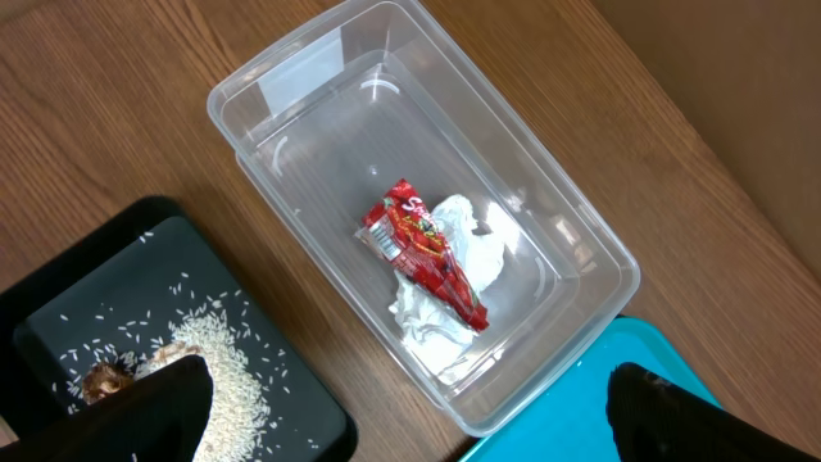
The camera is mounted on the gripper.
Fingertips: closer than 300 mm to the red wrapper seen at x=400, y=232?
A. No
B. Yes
B
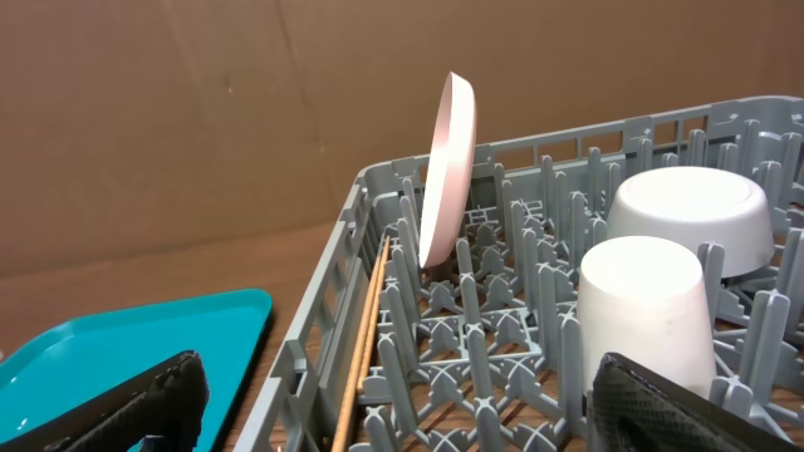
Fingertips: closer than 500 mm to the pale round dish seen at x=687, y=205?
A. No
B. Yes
B
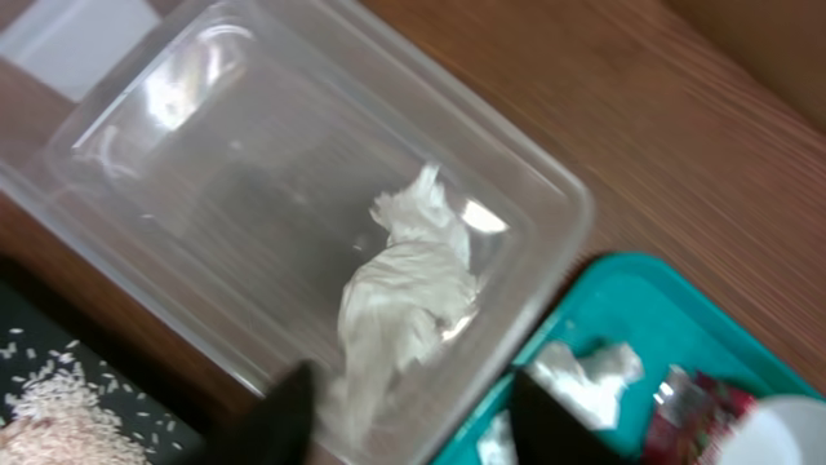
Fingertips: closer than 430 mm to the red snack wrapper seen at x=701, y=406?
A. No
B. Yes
B
